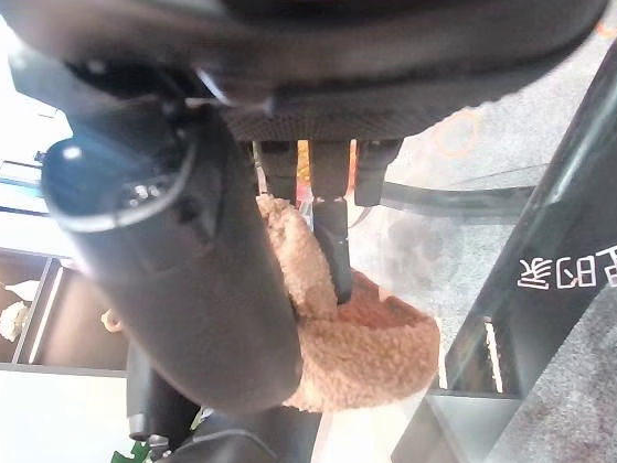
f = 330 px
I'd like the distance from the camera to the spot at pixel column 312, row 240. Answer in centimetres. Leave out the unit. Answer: 10.4
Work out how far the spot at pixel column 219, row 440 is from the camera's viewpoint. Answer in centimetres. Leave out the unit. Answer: 19.4
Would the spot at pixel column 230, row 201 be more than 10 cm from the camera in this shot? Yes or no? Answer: No.
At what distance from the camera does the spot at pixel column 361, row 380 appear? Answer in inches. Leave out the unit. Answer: 4.0
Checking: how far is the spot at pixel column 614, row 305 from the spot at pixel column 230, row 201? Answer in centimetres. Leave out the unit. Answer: 26.4
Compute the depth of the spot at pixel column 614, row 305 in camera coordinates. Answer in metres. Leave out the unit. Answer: 0.216
